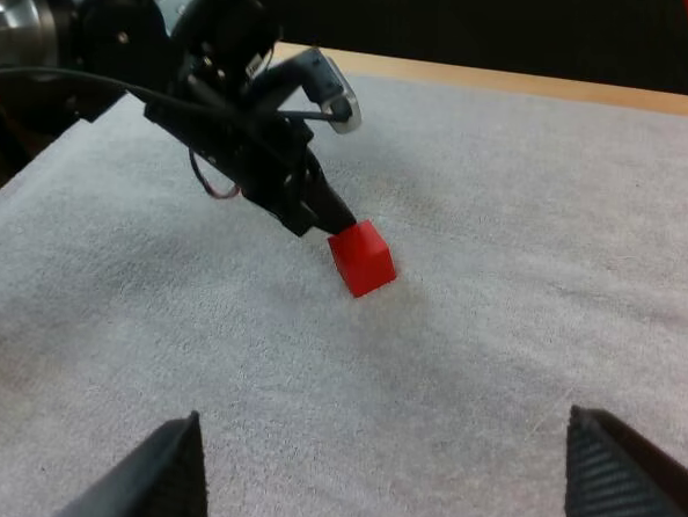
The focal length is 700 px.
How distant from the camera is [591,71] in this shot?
934 millimetres

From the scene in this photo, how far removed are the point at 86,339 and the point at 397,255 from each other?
0.912ft

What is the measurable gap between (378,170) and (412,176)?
37mm

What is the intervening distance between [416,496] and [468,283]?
18.0 centimetres

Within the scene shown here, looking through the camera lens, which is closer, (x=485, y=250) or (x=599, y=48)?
(x=485, y=250)

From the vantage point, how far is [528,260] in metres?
0.57

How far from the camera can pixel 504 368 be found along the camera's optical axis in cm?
50.6

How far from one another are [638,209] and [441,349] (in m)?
0.20

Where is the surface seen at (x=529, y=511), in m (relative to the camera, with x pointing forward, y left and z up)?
(0.435, -0.114, -0.156)

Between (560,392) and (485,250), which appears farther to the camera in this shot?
(485,250)

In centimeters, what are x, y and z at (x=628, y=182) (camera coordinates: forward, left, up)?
(60.0, -24.1, 6.4)

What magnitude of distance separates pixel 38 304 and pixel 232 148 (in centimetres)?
28.3

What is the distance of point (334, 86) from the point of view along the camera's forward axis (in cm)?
48.2

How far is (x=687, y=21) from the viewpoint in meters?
0.88

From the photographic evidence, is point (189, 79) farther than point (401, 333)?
No

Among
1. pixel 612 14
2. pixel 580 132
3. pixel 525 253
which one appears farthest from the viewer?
pixel 612 14

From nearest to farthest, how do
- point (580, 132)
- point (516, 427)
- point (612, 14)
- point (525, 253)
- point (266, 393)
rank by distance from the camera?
point (516, 427) → point (266, 393) → point (525, 253) → point (580, 132) → point (612, 14)

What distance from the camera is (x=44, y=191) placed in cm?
77.4

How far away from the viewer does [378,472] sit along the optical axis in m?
0.47

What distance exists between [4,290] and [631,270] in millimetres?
560

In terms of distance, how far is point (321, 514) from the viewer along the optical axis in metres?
0.46

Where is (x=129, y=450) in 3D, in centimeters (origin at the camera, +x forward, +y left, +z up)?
(52.9, 16.0, -14.3)

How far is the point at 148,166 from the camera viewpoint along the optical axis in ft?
2.52
